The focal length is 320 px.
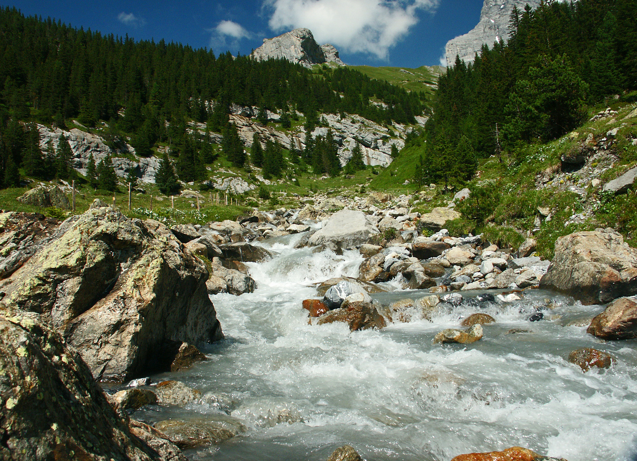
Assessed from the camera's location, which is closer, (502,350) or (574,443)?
(574,443)

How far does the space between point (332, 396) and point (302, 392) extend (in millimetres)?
622

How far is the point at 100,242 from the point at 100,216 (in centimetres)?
74

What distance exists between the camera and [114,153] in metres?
65.7

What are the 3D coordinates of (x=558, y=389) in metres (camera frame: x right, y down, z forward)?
(4.66, 3.08, 6.14)

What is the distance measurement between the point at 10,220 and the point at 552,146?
26366 millimetres

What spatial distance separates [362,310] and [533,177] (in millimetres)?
16079

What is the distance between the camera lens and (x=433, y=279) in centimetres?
1459

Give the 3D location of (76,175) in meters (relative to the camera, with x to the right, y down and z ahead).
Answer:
(-41.24, -9.41, 53.88)

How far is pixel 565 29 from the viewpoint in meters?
52.8

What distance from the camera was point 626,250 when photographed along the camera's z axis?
33.3 ft

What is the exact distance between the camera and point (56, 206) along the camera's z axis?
24.0 meters

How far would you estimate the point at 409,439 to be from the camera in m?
5.02

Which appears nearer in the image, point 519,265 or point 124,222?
point 124,222

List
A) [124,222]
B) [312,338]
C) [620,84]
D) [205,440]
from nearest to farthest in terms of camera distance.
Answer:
[205,440], [124,222], [312,338], [620,84]

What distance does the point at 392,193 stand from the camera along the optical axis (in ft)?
162

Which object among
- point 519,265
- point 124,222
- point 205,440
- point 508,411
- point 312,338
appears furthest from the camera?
point 519,265

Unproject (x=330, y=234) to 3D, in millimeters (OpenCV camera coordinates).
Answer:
(825, 315, 22250)

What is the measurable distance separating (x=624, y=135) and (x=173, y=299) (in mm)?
20447

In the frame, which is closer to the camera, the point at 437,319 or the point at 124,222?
the point at 124,222

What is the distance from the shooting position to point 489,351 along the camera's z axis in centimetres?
783

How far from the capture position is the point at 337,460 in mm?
4023

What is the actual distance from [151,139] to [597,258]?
87.7 meters
